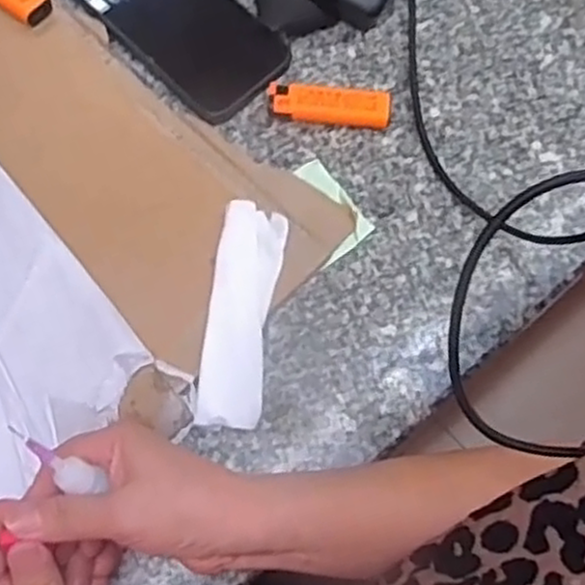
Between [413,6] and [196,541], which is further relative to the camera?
[413,6]

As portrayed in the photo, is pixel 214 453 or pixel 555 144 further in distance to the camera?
pixel 555 144

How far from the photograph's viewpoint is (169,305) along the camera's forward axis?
44.7cm

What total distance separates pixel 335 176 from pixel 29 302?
0.21 m

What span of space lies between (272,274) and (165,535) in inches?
7.00

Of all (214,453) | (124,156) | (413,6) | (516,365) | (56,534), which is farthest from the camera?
(516,365)

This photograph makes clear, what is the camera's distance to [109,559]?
0.39 m

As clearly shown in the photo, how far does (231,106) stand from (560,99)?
224 millimetres

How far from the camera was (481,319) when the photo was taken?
1.544ft

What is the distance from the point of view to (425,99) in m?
0.52

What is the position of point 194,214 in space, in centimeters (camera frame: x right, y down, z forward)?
(-6.2, -4.9, 47.3)

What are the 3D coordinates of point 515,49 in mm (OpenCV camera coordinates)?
(154, -168, 539)

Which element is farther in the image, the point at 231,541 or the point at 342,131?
the point at 342,131

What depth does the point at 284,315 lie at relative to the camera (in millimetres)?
461

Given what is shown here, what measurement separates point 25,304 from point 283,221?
16.5 centimetres

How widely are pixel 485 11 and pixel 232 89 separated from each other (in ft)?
0.62

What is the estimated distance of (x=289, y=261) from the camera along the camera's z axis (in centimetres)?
47.1

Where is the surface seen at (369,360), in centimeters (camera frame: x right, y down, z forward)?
(4.6, 4.1, 45.6)

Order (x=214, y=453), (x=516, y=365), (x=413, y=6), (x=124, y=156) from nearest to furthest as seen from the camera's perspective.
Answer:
1. (x=214, y=453)
2. (x=124, y=156)
3. (x=413, y=6)
4. (x=516, y=365)

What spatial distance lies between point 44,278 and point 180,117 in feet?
0.48

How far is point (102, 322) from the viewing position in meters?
0.43

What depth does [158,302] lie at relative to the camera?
0.45m

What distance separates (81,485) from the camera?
353 millimetres
